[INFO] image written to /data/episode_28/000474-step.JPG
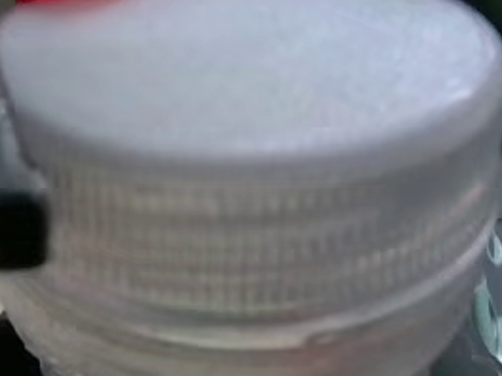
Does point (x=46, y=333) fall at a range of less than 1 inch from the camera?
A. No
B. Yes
A.

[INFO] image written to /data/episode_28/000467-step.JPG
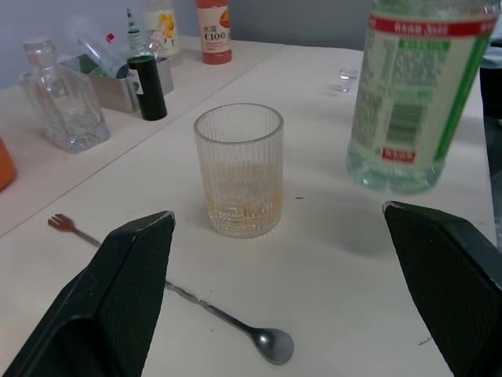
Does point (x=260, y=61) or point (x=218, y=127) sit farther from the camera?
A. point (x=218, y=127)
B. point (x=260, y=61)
B.

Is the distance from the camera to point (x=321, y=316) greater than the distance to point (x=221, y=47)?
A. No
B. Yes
A.

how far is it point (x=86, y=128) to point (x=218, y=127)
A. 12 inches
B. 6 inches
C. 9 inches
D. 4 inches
C.

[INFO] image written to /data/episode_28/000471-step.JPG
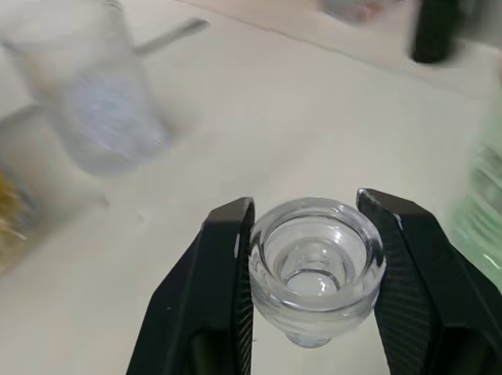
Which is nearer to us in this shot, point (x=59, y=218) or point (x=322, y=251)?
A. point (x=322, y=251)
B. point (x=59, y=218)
A.

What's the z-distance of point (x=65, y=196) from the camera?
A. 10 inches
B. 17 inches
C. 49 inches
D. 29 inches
A.

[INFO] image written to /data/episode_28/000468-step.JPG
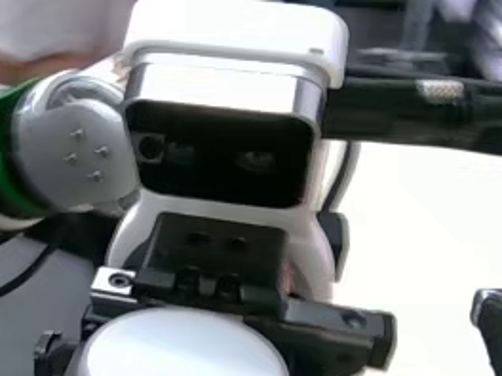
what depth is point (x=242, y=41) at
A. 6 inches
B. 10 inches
A.

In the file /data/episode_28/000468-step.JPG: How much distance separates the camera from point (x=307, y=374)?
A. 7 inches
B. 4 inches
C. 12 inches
A.

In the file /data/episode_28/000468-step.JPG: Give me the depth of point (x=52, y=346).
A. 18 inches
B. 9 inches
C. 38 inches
B.

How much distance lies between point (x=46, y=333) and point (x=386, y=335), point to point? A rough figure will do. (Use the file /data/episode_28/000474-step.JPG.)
1 inch

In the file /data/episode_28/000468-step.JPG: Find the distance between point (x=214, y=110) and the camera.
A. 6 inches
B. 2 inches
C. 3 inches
A.

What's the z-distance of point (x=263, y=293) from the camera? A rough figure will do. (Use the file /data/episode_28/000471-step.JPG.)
3 inches

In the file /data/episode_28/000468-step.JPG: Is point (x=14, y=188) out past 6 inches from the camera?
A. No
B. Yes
B.

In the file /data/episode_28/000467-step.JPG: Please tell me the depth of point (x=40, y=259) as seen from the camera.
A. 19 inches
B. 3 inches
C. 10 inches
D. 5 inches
C.

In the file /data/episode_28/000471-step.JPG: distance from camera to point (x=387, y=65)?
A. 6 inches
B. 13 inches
B.

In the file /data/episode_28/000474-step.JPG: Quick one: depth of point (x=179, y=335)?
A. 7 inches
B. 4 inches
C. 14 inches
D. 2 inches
D.

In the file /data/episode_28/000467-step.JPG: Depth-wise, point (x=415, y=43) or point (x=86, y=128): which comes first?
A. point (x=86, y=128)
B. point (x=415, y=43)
B.

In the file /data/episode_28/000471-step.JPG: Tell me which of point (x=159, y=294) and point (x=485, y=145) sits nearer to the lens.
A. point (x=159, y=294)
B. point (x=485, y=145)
A.

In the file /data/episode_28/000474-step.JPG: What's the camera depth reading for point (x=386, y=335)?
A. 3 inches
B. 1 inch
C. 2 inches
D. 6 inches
C.

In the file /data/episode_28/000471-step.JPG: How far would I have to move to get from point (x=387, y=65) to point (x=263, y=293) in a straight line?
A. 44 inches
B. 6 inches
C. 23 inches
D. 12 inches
D.

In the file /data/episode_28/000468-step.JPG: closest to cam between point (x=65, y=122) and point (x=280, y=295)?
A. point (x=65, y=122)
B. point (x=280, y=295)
B.

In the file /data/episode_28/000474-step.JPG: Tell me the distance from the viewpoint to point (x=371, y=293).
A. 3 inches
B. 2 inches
B.

